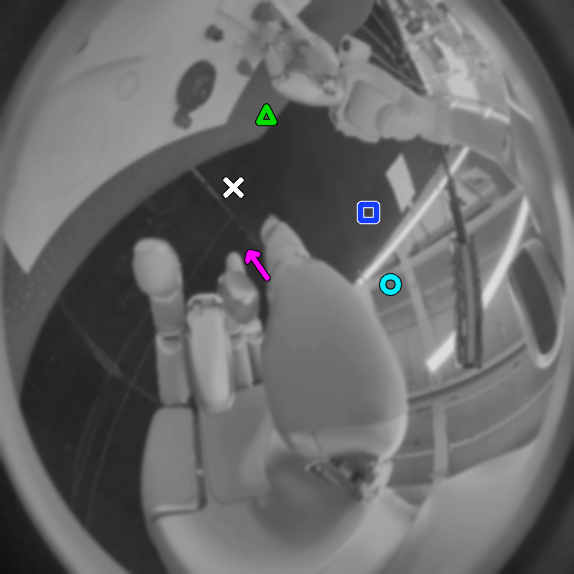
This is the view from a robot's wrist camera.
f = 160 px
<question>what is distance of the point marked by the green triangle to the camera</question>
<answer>Close to 435 mm.</answer>
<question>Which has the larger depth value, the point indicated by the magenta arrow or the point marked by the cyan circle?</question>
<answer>I think the point marked by the cyan circle.</answer>
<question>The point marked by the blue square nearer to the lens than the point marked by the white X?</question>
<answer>no</answer>
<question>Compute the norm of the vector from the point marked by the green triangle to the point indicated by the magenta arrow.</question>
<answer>Looks like 614 mm.</answer>
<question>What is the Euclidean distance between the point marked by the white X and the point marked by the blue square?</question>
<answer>The distance is about 925 mm.</answer>
